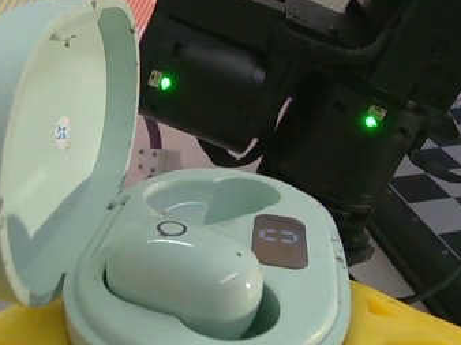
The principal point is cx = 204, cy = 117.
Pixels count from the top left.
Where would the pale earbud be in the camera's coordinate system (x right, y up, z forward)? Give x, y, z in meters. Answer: (-0.003, -0.019, 0.065)
